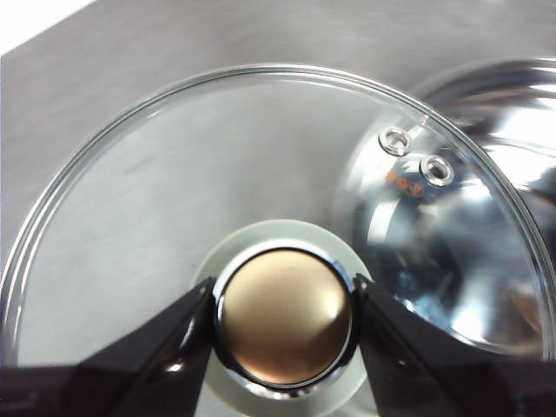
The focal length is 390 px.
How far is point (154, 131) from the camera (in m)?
0.450
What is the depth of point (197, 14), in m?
0.486
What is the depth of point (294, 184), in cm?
41.1
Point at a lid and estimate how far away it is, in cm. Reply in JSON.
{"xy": [236, 148], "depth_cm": 43.1}
